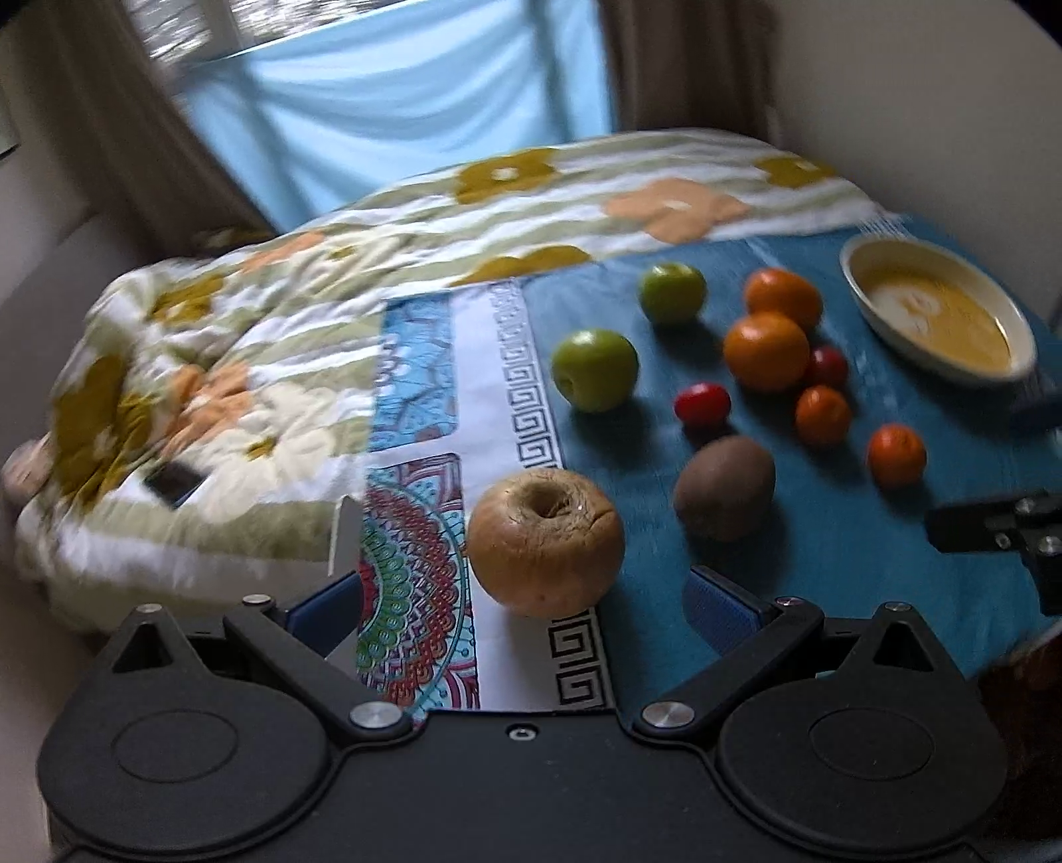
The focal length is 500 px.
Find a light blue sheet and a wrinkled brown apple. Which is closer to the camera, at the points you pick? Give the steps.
Light blue sheet: pixel (397, 119), depth ≈ 125.2 cm
Wrinkled brown apple: pixel (545, 542), depth ≈ 20.1 cm
Depths: 20.1 < 125.2
Closer to the camera: wrinkled brown apple
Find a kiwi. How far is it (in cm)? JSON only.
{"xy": [723, 488], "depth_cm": 22.9}
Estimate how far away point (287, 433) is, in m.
0.67
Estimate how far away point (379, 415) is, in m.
0.36
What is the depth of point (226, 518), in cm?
57.5
